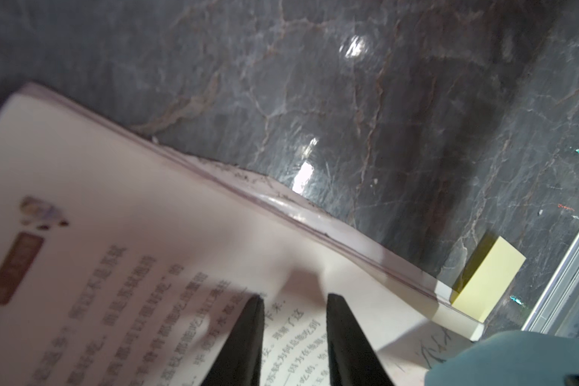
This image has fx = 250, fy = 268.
Operator: Supposing the image were spun a quarter turn four times, would the yellow sticky note lie to the left or right of the page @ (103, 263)?
Robot: right
Operator: If the camera rolled a full turn around its lens axis, which side of the image would the page be on, right or left?
Robot: left
Operator: If the photo were rotated 180 degrees, which side would the yellow sticky note end up on, right or left?
Robot: left
Operator: Judging sizes from this photo as if everything were the same distance away, would you overestimate or underestimate the size of the page relative to the yellow sticky note?
Robot: overestimate
Operator: First claim: the page is not nearer the camera than the yellow sticky note. Second claim: the yellow sticky note is not nearer the camera than the page. Which is mistaken, the first claim or the second claim?
Robot: the first claim
